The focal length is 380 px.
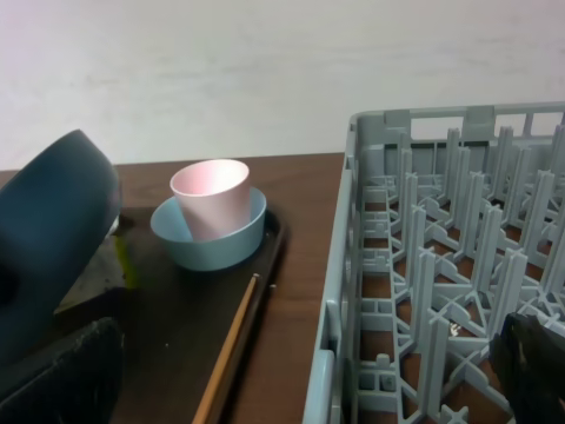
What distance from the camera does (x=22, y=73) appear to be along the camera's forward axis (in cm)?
62.0

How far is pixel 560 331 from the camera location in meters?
0.252

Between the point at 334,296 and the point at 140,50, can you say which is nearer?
the point at 334,296

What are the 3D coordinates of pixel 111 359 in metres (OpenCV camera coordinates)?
(-0.040, 0.035, 0.092)

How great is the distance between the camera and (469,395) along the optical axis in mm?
232

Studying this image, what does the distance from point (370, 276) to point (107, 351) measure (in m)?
0.274

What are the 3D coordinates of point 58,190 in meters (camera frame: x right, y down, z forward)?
(-0.108, -0.011, 0.190)

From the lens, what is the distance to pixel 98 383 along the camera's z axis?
0.087 meters

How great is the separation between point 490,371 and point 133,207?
0.450m

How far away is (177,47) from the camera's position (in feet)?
1.856

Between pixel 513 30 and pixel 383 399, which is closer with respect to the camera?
pixel 383 399

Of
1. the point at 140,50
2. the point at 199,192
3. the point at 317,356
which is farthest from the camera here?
the point at 140,50

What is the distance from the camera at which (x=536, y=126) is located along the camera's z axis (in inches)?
18.24

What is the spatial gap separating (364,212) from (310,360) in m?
0.188

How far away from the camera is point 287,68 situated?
1.828 feet

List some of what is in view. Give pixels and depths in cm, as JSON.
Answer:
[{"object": "thin yellow stick", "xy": [230, 346], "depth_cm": 29.3}, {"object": "light blue bowl", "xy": [206, 240], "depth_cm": 35.4}, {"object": "pink cup", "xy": [213, 196], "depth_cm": 34.3}]

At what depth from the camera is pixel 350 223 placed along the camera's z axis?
271 mm

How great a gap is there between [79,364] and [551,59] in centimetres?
63.3
